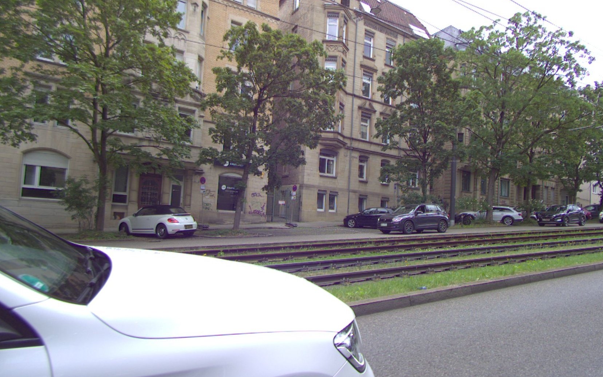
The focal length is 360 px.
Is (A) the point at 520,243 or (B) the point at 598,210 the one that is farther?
(B) the point at 598,210

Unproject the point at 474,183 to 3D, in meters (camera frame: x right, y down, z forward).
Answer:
(17.96, -0.53, 37.75)

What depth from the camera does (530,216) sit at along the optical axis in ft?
104

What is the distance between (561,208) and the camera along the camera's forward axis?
27823 millimetres

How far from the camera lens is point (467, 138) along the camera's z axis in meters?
31.7

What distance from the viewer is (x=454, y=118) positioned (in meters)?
25.5

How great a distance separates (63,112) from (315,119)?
10546 millimetres

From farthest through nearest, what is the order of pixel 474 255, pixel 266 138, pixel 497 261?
pixel 266 138
pixel 474 255
pixel 497 261

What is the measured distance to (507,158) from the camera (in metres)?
27.0

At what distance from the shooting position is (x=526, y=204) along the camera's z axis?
32489 mm

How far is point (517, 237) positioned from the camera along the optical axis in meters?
14.5

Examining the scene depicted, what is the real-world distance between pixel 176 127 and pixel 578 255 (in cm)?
1355

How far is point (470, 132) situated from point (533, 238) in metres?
19.2

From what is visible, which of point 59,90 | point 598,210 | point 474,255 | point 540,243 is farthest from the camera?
point 598,210

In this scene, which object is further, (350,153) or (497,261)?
(350,153)

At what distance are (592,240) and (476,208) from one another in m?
17.4

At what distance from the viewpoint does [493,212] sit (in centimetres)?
3037

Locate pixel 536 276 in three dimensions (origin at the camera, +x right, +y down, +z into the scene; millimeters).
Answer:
(4432, 1597, 6856)

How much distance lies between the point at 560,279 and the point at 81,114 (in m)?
14.2

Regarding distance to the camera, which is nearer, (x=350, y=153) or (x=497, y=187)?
(x=350, y=153)

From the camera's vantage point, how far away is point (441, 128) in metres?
22.3

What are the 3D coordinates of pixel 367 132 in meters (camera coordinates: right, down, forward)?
(5.55, -4.52, 30.53)

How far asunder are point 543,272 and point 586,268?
1.66 m
